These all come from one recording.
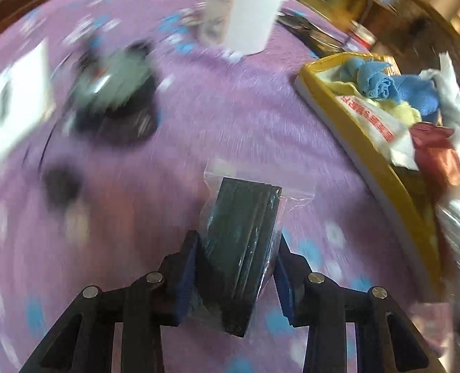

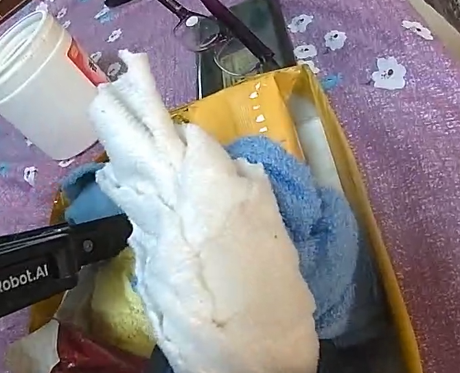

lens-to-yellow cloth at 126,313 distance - 17.1 cm
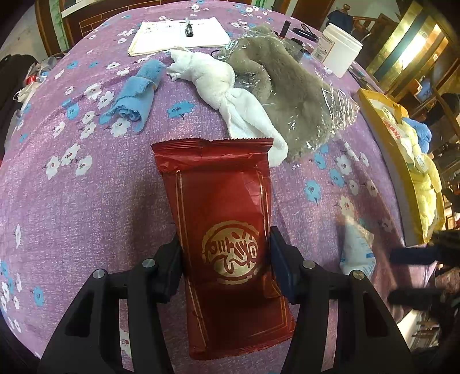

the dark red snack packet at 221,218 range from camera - 10.6 cm
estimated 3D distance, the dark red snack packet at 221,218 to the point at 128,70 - 21.9 cm
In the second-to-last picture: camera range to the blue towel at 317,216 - 14.2 cm
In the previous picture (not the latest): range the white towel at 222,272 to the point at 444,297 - 11.7 cm
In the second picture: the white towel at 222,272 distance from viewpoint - 10.0 cm
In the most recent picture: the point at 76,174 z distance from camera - 12.4 cm
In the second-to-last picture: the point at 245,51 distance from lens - 30.6 cm
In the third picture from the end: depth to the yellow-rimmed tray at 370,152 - 16.6 cm
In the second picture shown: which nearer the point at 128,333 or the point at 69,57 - the point at 128,333
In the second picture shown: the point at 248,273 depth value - 10.2 cm
